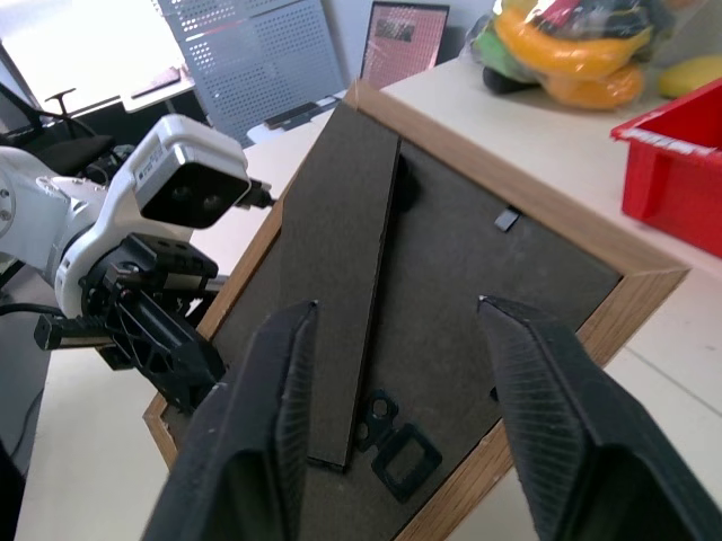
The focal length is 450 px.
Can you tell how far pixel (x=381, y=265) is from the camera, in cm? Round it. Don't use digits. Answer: Fifteen centimetres.
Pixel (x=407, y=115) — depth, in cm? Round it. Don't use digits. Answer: Fifteen centimetres.
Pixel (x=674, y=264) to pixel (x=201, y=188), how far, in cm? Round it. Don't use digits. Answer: Seventeen centimetres.
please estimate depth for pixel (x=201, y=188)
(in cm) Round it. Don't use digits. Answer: Nineteen centimetres.
